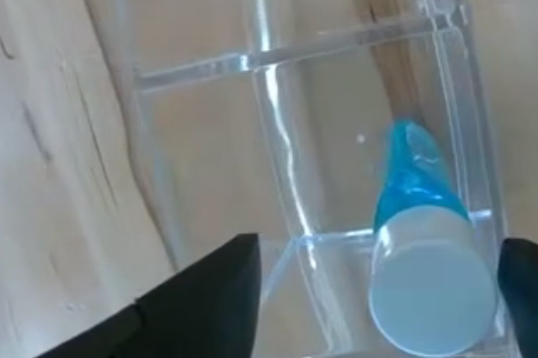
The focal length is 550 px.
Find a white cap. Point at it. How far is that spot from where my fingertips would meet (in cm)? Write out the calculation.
Where the fingertips would meet: at (385, 260), depth ≈ 11.0 cm
White cap: at (432, 296), depth ≈ 10.0 cm
Forward = object depth − fingertip depth = 10.0 − 11.0 = -1.0 cm
Right of the fingertips ≈ 0.8 cm
Down from the fingertips ≈ 0.5 cm
Total distance = √(forward² + right² + down²) = √((-1.0)² + 0.8² + 0.5²) = 1.4 cm
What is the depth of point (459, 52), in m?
0.19
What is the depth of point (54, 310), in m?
0.25
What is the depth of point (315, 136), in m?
0.21
